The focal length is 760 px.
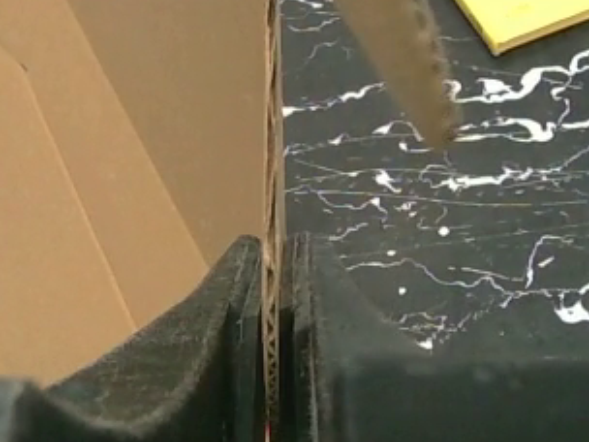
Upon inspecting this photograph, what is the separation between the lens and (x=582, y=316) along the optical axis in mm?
439

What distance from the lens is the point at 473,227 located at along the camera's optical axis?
480 mm

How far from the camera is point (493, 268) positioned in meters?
0.464

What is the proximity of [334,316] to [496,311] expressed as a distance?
0.375 metres

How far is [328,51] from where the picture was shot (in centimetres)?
57.7

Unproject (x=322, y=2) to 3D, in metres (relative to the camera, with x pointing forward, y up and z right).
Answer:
(0.605, 0.176, 0.023)

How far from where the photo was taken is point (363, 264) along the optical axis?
479 mm

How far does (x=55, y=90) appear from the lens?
443mm

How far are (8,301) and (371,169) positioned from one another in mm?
240

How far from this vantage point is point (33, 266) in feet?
1.424

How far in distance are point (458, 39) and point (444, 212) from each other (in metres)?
0.153

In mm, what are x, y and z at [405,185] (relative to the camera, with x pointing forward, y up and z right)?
(504, 24, 74)

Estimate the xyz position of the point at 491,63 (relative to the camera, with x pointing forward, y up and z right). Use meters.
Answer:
(0.547, 0.116, 0.144)

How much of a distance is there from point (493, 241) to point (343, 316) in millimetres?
396

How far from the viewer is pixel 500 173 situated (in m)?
0.497

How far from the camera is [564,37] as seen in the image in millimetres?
548
